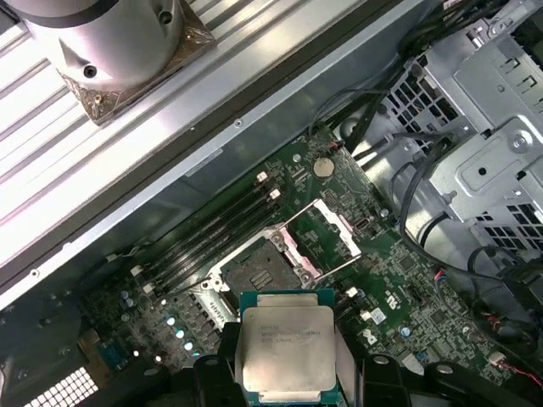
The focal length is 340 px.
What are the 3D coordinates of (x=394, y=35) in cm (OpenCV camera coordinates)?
(9.3, -12.9, 25.0)

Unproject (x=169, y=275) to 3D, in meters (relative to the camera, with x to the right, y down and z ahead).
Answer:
(-0.097, 0.066, 0.326)

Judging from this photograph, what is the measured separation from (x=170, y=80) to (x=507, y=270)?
1.214ft

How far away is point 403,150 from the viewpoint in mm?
346

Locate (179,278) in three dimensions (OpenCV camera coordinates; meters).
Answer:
(-0.086, 0.068, 0.322)

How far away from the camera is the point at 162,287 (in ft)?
1.056

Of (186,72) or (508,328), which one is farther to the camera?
(186,72)

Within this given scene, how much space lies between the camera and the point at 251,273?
32.3cm

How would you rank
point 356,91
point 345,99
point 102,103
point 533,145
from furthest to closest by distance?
point 102,103 → point 345,99 → point 356,91 → point 533,145

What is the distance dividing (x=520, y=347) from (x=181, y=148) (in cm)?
34.9

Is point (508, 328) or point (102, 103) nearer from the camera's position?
point (508, 328)

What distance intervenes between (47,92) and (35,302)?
0.815ft

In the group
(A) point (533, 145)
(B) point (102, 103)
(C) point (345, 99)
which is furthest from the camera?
(B) point (102, 103)

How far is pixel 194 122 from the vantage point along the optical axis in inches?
14.19

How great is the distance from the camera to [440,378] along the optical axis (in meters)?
0.102

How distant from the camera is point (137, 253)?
12.76 inches

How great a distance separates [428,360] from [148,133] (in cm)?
36.3

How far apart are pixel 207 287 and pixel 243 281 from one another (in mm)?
35

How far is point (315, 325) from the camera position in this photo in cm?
15.6

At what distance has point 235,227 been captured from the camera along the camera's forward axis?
328 millimetres

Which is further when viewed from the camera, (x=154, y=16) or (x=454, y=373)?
(x=154, y=16)

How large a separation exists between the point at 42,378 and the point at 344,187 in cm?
29.2

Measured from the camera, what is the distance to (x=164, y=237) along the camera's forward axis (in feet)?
1.080
